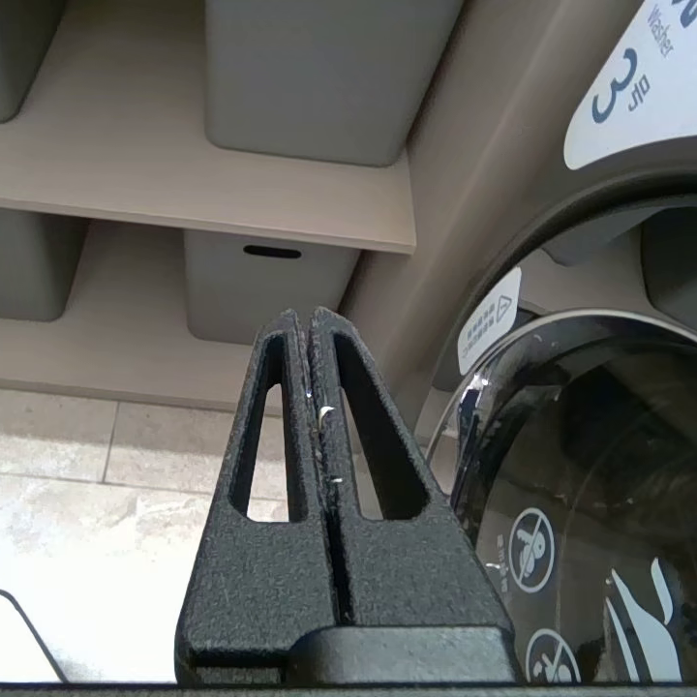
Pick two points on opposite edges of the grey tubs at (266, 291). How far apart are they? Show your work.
True size: about 23.1 cm
Edges: (186, 283), (341, 300)
Size in pixels = sqrt((341 - 186)^2 + (300 - 283)^2) = 156 px
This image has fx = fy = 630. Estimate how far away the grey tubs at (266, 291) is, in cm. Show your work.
Depth = focal length * true size / size in pixels = 630 * 23.1 / 156 = 93.3 cm
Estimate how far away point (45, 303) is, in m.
1.00
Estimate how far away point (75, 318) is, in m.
1.06
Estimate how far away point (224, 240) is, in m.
0.83
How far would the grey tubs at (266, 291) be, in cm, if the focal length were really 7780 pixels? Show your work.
Depth = focal length * true size / size in pixels = 7780 * 23.1 / 156 = 1152.0 cm
